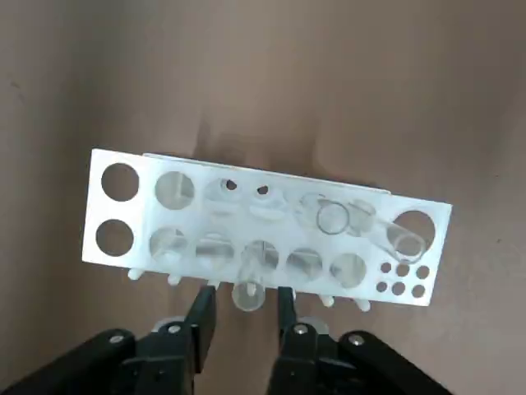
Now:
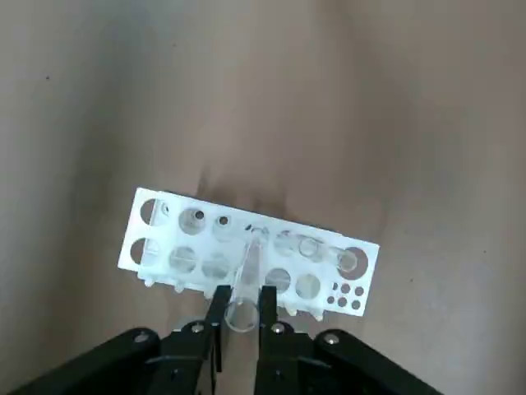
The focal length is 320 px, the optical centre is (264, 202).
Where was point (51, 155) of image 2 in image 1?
[26, 76]
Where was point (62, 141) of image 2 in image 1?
[39, 56]
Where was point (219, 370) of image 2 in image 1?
on the gripper
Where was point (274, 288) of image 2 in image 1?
moved
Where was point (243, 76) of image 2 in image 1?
out of view
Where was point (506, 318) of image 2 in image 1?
out of view
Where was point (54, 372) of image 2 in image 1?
on the gripper
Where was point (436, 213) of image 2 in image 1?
out of view
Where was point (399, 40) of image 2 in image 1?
out of view
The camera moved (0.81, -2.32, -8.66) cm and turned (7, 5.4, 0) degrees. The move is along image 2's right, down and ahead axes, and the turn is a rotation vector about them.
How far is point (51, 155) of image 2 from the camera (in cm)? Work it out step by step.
Same point in image 1: (26, 76)
Lens distortion: small
Without the rotation = (26, 76) rotated by (-7, -5.4, 0) degrees = (-13, 111)
Parallax in x = -13 − 51 = -64 px
Pixels from centre = -13 − 264 = -277 px
Depth = (focal length × move right − pixels from centre × move ahead) / parallax = (320 × 0.81 − (-277) × (-8.66)) / (-64) = (259.2 − 2398.82) / (-64) = -2139.62 / (-64) = 33.4 cm
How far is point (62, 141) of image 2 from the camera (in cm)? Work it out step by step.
Same point in image 1: (39, 56)
Lens distortion: small
Without the rotation = (39, 56) rotated by (-7, -5.4, 0) degrees = (3, 92)
Parallax in x = 3 − 62 = -59 px
Pixels from centre = 3 − 264 = -261 px
Depth = (focal length × move right − pixels from centre × move ahead) / parallax = (320 × 0.81 − (-261) × (-8.66)) / (-59) = (259.2 − 2260.26) / (-59) = -2001.06 / (-59) = 33.9 cm
